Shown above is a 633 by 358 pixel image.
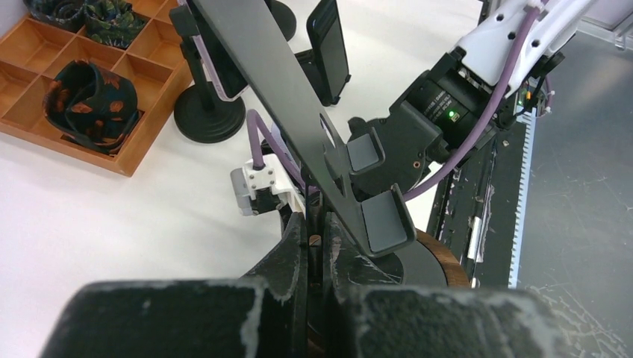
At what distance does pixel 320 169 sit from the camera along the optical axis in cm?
8.5

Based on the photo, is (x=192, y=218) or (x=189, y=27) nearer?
(x=189, y=27)

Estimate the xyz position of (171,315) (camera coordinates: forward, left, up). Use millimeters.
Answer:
(32, 15, -14)

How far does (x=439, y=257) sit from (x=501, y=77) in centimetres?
16.3

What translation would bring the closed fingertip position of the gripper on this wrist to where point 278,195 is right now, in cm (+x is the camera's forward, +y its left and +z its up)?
(10.0, 3.2, 0.7)

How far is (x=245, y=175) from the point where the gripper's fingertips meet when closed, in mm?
115

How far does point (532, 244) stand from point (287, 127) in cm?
55.6

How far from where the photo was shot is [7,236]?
1.377 feet

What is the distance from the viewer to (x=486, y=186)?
53.2 centimetres

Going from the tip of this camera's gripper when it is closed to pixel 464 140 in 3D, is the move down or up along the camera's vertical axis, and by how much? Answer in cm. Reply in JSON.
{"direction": "up", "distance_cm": 5.1}

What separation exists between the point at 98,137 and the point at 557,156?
0.739 m

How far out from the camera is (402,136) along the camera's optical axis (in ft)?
0.712

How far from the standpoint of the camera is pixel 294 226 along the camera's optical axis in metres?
0.123

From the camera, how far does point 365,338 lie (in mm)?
31

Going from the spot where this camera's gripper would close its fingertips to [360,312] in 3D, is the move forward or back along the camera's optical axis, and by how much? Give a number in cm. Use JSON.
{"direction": "back", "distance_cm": 11.6}

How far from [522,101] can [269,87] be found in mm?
678

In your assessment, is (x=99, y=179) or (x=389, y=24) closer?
(x=99, y=179)

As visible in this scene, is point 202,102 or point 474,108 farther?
point 202,102

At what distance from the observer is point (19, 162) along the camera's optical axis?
1.506 ft

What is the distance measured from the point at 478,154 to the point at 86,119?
59.7cm

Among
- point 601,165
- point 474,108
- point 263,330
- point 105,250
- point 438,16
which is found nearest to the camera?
point 263,330

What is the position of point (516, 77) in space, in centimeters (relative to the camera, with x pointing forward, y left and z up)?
(24.6, -15.0, 7.9)

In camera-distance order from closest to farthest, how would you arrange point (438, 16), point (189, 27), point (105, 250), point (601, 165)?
point (189, 27) < point (105, 250) < point (601, 165) < point (438, 16)

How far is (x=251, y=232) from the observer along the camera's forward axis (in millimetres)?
458

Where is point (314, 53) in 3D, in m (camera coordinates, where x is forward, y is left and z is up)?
(0.461, 0.010, 0.182)

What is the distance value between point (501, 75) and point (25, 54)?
67.8 cm

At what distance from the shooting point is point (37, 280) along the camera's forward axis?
40.3 centimetres
